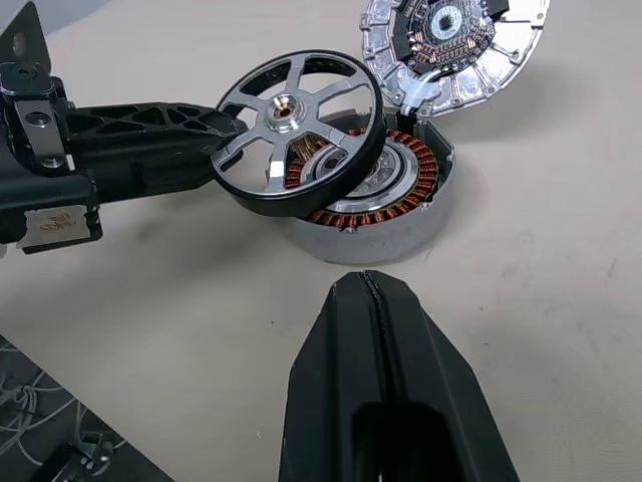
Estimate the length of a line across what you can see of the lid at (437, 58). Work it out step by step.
Physical size ≈ 8.2 cm
Opposite edges: (364, 58), (528, 58)
Size in the image = 528 - 364 = 164 px
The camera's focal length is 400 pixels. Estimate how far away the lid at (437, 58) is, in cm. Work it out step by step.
Depth = focal length × physical size / size in the image = 400 × 8.2 / 164 = 20.0 cm
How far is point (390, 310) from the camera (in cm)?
7.5
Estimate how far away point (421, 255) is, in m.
0.192
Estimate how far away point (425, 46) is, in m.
0.204
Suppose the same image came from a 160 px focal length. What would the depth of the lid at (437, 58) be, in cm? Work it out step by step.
Depth = focal length × physical size / size in the image = 160 × 8.2 / 164 = 8.0 cm
